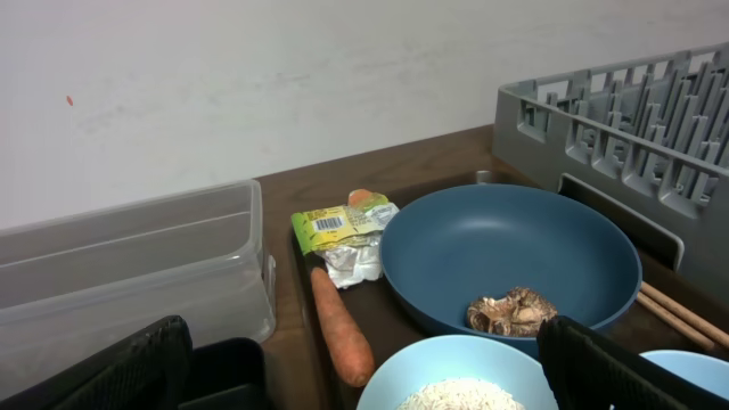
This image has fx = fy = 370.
What move in the gripper's own frame would carry the fingertips to the light blue cup at (457, 357)? Use meters. Reply in plain English.

In the end effector's own frame, reaching the light blue cup at (457, 357) takes a move of 0.058 m right, 0.118 m down and 0.098 m forward.

Does the brown tray at (641, 334) appear on the right-hand side relative to the gripper?

yep

Quick one: fingertip distance to the dark blue bowl at (482, 239)? Use meters. Reply in plain English.

The Euclidean distance from the gripper fingertips to the dark blue bowl at (482, 239) is 0.311 m.

Tell me how much farther the gripper must advance to line up with the brown tray at (641, 334). Use meters. Reply in plain English.

The fingertips would draw even with the brown tray at (641, 334) after a forward move of 0.133 m.

